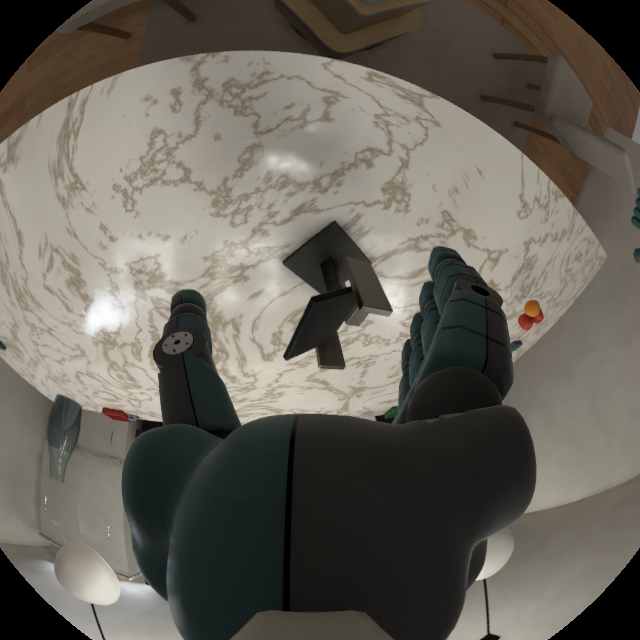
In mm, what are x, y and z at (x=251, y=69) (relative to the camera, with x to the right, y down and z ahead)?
(-99, -360, 192)

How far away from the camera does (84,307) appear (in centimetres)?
44.5

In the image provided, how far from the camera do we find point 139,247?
0.38 m

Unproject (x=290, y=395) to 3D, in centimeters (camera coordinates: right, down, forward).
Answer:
(-13.3, 34.0, 102.4)

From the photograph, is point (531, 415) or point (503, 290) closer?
point (503, 290)

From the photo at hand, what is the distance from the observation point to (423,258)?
525 millimetres

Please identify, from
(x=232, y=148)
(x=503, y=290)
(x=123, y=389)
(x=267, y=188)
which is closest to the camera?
(x=232, y=148)

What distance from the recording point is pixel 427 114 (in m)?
0.27

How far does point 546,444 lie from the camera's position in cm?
155.4

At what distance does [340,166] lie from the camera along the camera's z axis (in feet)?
1.12

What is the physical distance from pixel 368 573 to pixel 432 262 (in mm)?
161

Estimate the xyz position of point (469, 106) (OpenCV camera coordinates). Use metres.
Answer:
(0.879, -1.255, 0.778)

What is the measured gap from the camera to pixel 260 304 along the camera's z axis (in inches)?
22.34

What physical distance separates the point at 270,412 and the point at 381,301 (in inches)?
41.81

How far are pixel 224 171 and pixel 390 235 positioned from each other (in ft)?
1.14

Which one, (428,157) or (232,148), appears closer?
(232,148)

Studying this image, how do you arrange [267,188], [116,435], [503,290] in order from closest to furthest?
[267,188], [503,290], [116,435]

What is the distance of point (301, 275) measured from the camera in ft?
1.65

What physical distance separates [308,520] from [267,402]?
1.13 meters

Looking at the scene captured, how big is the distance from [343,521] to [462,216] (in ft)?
1.93

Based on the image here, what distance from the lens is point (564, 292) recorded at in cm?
77.0

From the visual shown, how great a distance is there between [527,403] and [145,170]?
3533mm

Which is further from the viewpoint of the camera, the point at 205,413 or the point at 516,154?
the point at 516,154
